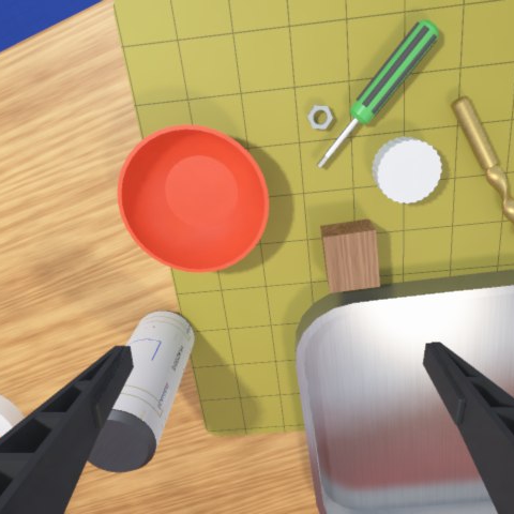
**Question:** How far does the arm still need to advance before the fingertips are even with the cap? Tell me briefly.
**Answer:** Close to 19.4 cm.

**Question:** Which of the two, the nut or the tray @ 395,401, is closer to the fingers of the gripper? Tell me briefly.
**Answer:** Closest is the nut.

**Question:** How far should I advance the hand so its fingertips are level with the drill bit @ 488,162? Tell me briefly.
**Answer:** 20.2 cm more.

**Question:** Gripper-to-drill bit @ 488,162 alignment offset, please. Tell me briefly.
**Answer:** Just 16.0 cm right and 3.3 cm up.

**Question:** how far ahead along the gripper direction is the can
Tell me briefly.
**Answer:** Looks like 11.3 cm.

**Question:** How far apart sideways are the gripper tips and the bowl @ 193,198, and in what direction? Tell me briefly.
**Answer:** 6.7 cm left, approximately.

